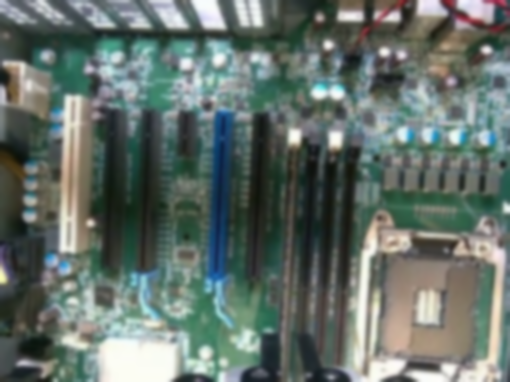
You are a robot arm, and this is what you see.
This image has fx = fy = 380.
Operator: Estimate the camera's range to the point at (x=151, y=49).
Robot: approximately 0.215 m
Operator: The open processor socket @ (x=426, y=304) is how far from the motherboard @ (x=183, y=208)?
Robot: approximately 0.144 m
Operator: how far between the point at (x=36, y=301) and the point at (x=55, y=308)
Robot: approximately 0.012 m
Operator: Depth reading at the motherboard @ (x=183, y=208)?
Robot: approximately 0.213 m
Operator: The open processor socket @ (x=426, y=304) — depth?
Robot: approximately 0.200 m
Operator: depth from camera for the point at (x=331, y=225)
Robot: approximately 0.203 m
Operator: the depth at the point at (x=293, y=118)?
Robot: approximately 0.208 m
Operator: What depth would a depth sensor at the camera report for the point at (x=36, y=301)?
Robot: approximately 0.212 m
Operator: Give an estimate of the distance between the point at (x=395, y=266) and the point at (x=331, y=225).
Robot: approximately 0.041 m
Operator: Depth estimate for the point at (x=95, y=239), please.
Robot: approximately 0.217 m
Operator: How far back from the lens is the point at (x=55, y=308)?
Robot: approximately 0.217 m
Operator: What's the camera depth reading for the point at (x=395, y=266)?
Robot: approximately 0.202 m
